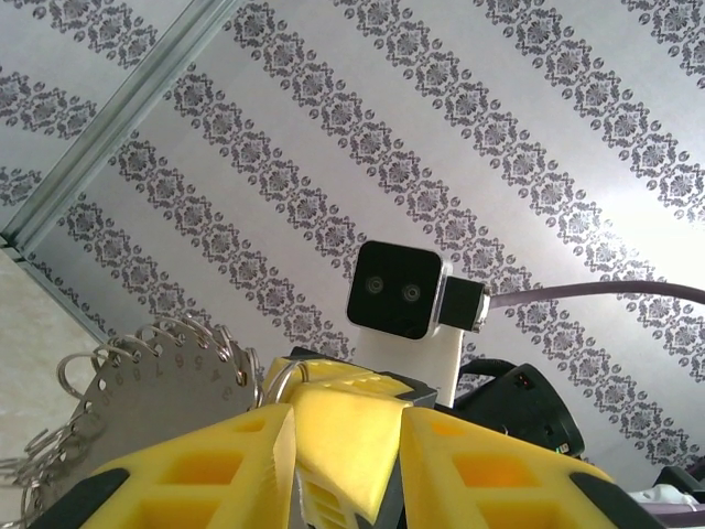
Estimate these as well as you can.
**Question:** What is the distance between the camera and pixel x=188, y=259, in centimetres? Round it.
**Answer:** 68

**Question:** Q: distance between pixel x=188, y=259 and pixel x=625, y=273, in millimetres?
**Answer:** 663

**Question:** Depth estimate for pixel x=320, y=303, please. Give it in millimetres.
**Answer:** 678

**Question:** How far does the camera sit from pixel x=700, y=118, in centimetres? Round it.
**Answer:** 60

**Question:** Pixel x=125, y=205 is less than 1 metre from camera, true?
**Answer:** Yes

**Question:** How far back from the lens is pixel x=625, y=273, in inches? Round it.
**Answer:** 25

